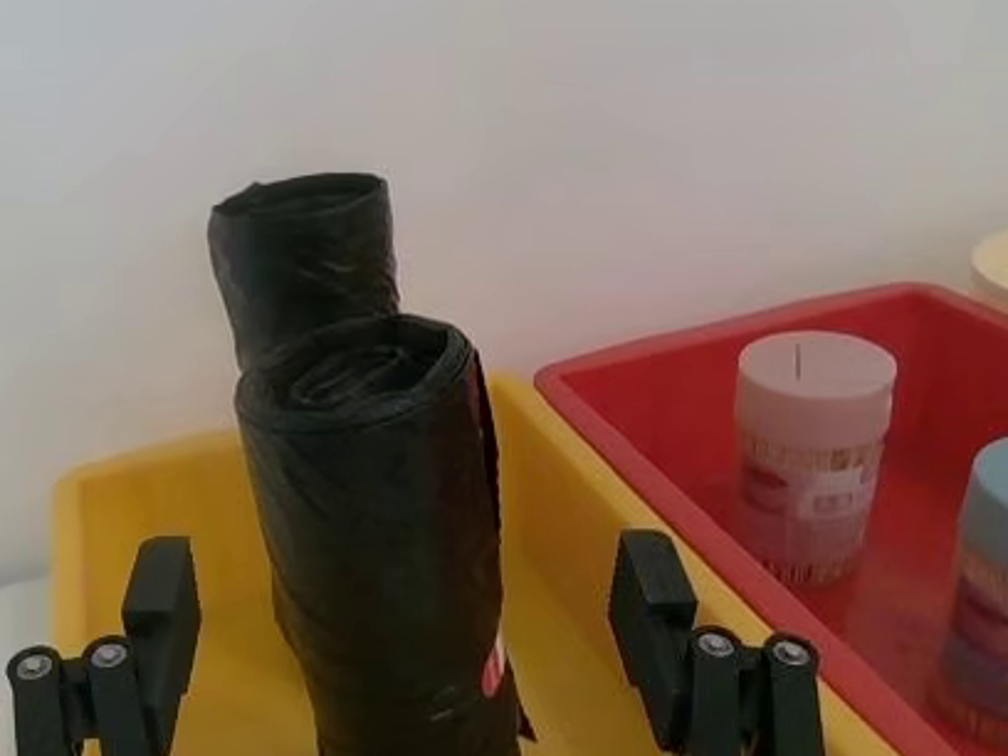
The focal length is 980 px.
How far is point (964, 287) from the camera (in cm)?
49.1
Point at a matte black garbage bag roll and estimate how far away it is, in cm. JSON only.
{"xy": [366, 418], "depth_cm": 16.2}
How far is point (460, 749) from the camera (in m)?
0.21
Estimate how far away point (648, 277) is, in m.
0.43
